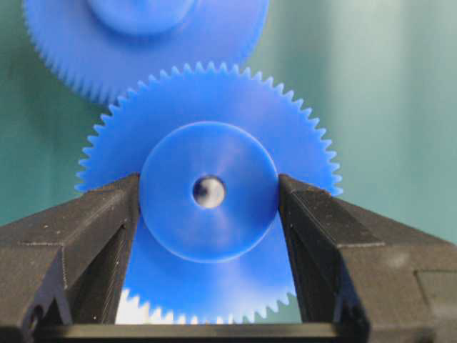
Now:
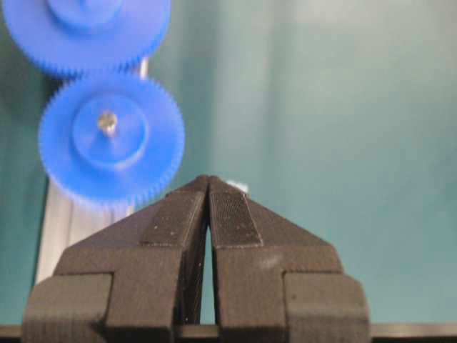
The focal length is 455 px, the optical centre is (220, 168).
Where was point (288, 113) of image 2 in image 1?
out of view
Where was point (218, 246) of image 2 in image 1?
on the gripper
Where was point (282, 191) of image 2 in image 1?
out of view
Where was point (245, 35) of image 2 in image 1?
out of view
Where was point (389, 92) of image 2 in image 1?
out of view
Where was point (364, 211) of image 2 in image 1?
out of view
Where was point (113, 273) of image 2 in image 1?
on the gripper
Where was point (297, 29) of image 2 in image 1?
out of view
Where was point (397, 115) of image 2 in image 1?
out of view
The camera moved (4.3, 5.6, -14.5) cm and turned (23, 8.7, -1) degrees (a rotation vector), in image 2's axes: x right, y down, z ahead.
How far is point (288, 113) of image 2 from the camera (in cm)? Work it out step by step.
In image 1: out of view, so can't triangulate
Depth by eye: about 42.9 cm
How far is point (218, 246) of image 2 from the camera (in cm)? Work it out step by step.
In image 1: it moves with the camera, so can't triangulate
Depth by eye: about 10.2 cm
